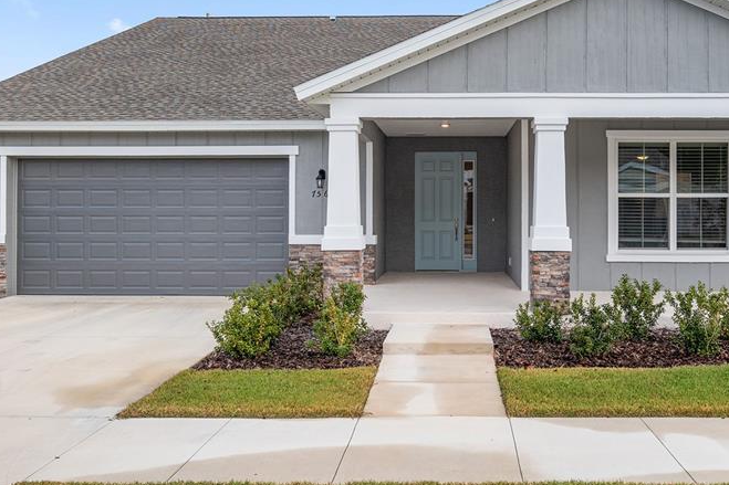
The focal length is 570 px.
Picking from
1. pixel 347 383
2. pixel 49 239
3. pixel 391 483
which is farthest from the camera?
pixel 49 239

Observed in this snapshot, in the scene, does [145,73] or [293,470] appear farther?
[145,73]

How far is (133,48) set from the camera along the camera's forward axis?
44.1ft

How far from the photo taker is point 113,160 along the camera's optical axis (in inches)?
440

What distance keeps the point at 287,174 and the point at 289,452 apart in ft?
23.4

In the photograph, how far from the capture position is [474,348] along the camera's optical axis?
6620 millimetres

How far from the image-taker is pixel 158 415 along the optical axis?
5.12 meters

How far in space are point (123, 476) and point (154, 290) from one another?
25.0 ft

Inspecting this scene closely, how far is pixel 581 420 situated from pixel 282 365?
3.18m

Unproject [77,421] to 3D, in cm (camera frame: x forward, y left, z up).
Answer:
(510, 231, -145)

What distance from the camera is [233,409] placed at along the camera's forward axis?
5.11 m

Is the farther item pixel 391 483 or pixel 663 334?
pixel 663 334

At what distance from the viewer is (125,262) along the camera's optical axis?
11270mm

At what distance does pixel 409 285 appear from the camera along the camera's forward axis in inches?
400

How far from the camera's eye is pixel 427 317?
7.75m

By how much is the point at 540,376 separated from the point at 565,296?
219cm

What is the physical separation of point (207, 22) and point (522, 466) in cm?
1410

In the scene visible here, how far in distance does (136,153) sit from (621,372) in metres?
9.10

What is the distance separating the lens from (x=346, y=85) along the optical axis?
7.85 metres

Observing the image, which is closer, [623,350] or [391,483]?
[391,483]

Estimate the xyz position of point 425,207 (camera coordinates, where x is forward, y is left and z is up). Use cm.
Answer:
(1217, -134, 78)

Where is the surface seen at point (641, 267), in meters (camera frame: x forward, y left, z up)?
(9.17, -4.68, -0.43)

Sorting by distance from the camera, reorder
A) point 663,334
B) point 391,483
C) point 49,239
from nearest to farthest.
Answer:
point 391,483 < point 663,334 < point 49,239
